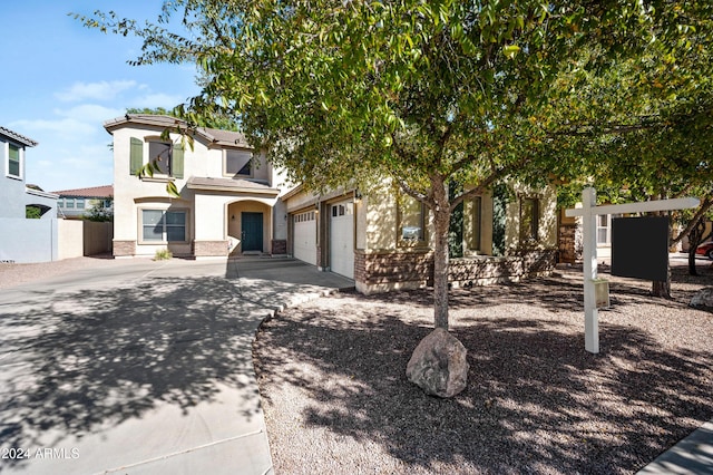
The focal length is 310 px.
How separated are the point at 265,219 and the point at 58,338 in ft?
43.3

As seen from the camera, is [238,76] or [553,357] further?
[553,357]

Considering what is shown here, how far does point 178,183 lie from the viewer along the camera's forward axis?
1612 centimetres

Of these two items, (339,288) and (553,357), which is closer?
(553,357)

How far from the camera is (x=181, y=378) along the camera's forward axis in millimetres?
3674

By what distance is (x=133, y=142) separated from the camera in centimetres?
1511

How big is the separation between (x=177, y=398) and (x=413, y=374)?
8.60 ft

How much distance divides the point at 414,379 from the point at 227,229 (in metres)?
15.2

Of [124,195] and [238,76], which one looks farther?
[124,195]

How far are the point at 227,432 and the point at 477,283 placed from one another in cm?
841

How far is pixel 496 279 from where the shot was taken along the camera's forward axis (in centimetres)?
991

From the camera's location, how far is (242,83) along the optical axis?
10.6ft

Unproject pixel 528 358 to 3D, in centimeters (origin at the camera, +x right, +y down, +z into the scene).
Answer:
(239, 168, 429)

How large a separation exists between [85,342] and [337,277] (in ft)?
21.9

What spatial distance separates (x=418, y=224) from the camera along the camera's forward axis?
897cm

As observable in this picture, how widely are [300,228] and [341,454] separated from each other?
13.4 meters

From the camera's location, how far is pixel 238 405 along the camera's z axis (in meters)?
3.16

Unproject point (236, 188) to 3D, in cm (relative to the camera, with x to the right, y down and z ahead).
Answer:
(-612, -248, 1578)

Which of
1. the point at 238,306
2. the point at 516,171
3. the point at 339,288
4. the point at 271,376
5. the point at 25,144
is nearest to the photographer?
the point at 271,376

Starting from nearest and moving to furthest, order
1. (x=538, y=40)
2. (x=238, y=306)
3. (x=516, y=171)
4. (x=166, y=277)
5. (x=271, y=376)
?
(x=538, y=40)
(x=271, y=376)
(x=516, y=171)
(x=238, y=306)
(x=166, y=277)

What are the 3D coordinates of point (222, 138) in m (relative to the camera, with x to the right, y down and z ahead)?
(-7.66, -5.63, 17.62)

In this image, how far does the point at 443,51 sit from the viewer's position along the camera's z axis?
3.41 m

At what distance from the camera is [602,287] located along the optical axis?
4.54 m
